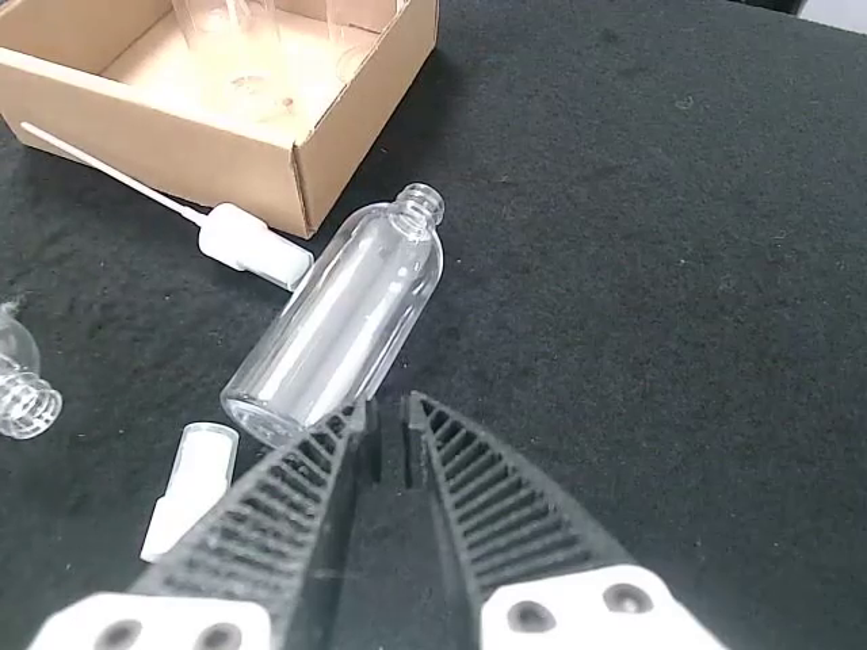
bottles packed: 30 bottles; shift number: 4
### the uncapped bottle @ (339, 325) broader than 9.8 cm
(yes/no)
No.

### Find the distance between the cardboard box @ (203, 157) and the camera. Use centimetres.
23.6

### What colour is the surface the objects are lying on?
The surface is black.

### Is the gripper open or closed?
The gripper is nearly closed, with only a small gap between its fingertips.

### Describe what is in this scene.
A clear, empty bottle lies on a black surface in front of the gripper, with two white spray tops near it and part of another clear bottle at the left edge. An open cardboard box holding clear items sits at the top left.

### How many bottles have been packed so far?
30 bottles have been packed.

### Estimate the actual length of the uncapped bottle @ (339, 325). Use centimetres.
10.9

